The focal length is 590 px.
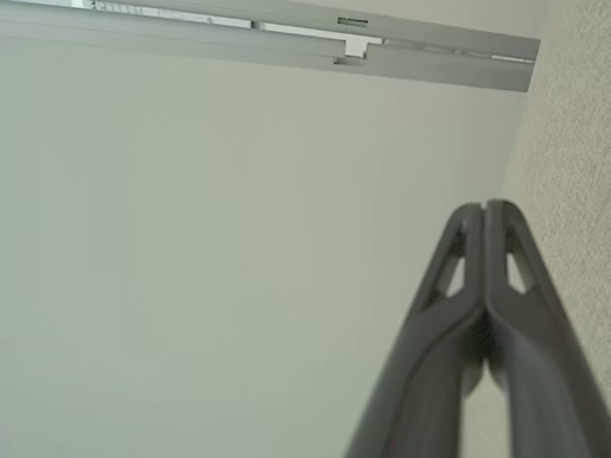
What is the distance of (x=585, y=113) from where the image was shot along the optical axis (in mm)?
277

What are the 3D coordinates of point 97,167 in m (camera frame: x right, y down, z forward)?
(-0.209, -0.066, 0.676)

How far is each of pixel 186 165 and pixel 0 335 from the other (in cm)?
32.7

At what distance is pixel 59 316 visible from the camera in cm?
79.3

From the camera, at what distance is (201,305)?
30.89 inches

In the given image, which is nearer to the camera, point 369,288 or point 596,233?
point 596,233

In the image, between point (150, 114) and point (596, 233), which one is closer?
point (596, 233)

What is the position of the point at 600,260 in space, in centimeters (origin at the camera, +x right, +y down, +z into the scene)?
(13.2, 1.6, 24.6)

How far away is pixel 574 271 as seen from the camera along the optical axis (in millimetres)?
274

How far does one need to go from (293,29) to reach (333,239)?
257 millimetres

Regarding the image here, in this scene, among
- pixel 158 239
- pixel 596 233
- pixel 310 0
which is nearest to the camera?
pixel 596 233

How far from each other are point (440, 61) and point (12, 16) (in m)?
0.40

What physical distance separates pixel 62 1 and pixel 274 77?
0.639 ft

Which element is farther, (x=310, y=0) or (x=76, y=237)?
(x=76, y=237)

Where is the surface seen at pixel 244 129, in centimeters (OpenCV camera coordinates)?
(-6.2, -10.5, 64.5)

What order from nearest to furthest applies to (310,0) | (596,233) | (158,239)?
(596,233), (310,0), (158,239)

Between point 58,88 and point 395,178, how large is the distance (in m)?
0.34

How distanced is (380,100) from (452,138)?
0.09 metres

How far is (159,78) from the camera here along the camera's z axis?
617 millimetres

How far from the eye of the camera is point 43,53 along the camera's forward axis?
0.61 meters

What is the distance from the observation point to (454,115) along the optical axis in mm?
613

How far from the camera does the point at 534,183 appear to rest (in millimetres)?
349

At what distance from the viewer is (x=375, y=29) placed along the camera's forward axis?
0.57 m
